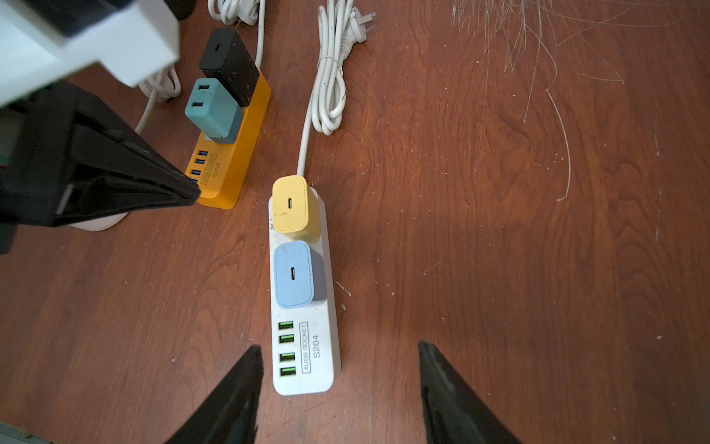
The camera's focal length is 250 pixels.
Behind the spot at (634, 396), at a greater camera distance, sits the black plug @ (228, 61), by 7.1 centimetres.
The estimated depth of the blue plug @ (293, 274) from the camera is 17.3 centimetres.
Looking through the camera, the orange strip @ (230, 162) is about 26.4 centimetres away.
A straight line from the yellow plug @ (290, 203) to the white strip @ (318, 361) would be 11.4 centimetres long.
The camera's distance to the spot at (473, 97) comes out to 27.0 centimetres.
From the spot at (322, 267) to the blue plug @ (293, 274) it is 2.6 centimetres.
